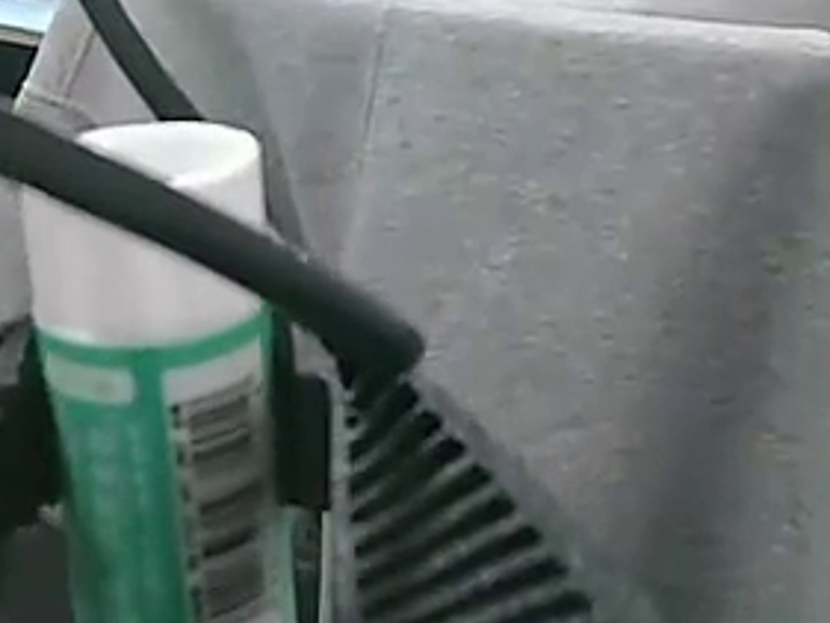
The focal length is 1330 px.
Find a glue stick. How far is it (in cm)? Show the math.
Position in the image: (178, 580)
Opposite edges: (66, 524), (278, 507)
Size in pixels = √((278 − 66)² + (524 − 507)²) = 213 px
True size ≈ 1.9 cm
Distance = focal length × true size / size in pixels = 1330 × 1.9 / 213 = 11.9 cm
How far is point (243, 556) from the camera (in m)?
0.12
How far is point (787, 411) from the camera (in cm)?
51.5
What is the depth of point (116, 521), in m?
0.12
